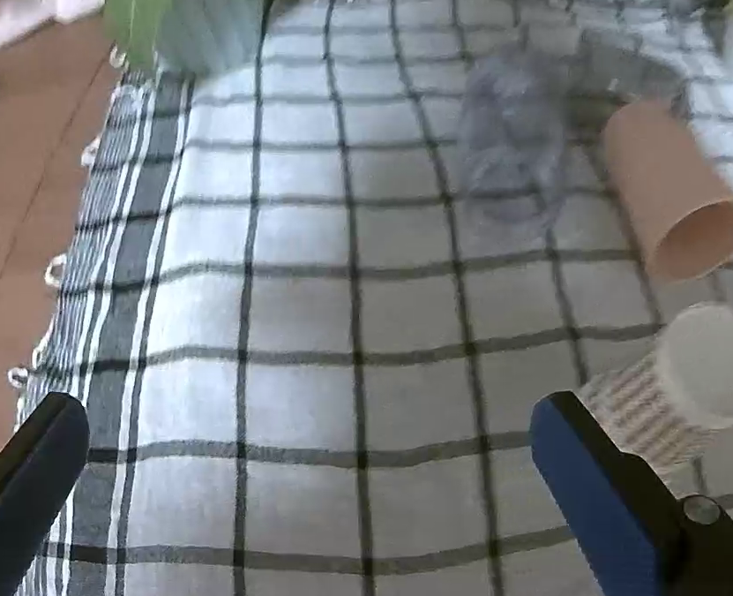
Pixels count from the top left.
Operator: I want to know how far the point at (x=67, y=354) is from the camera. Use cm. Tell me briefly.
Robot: I'd estimate 28 cm.
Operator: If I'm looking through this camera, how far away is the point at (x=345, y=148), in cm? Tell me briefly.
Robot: Close to 36 cm.
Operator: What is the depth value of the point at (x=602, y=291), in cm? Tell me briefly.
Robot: Somewhere near 30 cm.
